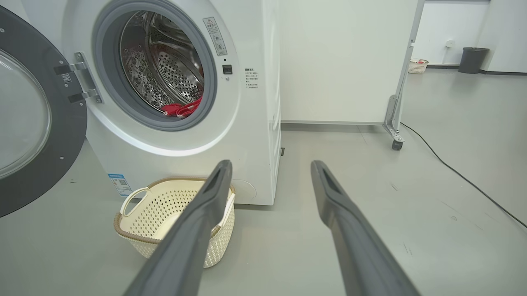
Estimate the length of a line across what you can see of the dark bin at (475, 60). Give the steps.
Physical span ~ 22.6 cm
Edges: (461, 57), (483, 62)
Span in pixels = sqrt((483 - 461)**2 + (62 - 57)**2) = 23 px
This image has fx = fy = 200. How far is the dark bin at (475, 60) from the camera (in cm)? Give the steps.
Depth = focal length * physical span / span in pixels = 200 * 22.6 / 23 = 196.5 cm
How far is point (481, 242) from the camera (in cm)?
52.7
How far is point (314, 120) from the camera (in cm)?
112.0
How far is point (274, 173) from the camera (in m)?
0.687
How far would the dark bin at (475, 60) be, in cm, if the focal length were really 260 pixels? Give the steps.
Depth = focal length * physical span / span in pixels = 260 * 22.6 / 23 = 255.5 cm
